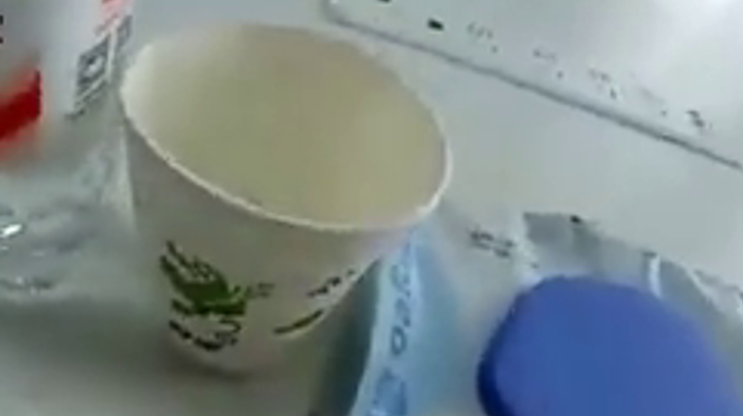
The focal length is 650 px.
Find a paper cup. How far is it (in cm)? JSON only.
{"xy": [285, 158], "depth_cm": 17.3}
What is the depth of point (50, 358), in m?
0.157
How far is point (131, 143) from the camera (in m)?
0.126
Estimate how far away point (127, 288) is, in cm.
18.3
